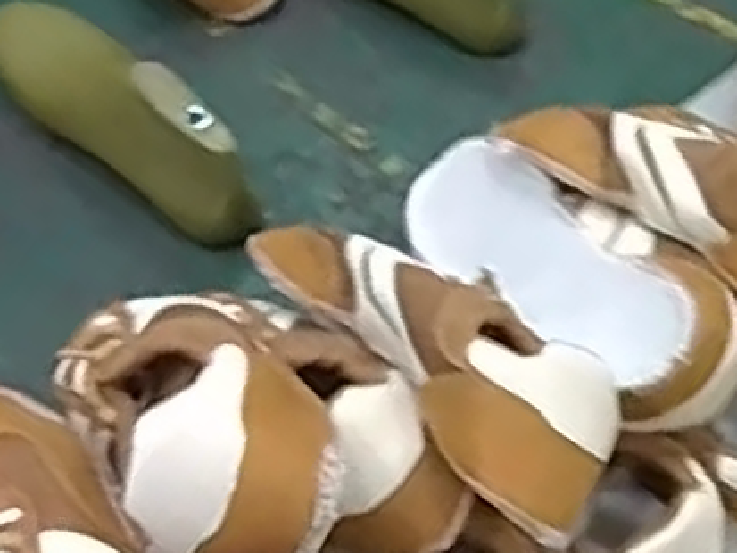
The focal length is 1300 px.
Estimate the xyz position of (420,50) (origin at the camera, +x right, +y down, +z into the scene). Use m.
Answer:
(0.037, -0.164, 0.943)

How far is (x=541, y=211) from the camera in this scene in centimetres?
67.1

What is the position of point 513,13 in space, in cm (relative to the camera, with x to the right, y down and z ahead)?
(9.9, -18.0, 89.3)

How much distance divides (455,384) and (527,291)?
12.0 centimetres

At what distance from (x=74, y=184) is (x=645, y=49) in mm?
419

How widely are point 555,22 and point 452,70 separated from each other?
89 millimetres

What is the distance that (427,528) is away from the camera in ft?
1.770

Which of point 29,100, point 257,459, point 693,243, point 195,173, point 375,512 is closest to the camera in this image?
point 257,459

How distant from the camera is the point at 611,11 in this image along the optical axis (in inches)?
37.85

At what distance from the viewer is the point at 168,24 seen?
93.4 centimetres

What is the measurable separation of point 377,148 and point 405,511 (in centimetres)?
37.7

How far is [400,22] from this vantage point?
0.958m

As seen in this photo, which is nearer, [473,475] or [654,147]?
[473,475]

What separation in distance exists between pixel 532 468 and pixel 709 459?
0.458 ft

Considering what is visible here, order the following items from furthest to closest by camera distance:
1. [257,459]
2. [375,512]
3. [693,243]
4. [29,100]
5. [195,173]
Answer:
[29,100] → [195,173] → [693,243] → [375,512] → [257,459]

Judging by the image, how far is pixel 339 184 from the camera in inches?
33.40

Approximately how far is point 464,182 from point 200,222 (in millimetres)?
165

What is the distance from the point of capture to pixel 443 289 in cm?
53.9

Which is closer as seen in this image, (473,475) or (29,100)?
(473,475)

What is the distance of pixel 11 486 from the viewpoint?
1.660 ft

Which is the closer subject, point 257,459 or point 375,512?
point 257,459

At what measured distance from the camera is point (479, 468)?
513mm

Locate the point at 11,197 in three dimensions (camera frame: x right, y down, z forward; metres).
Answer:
(-0.230, -0.051, 0.830)
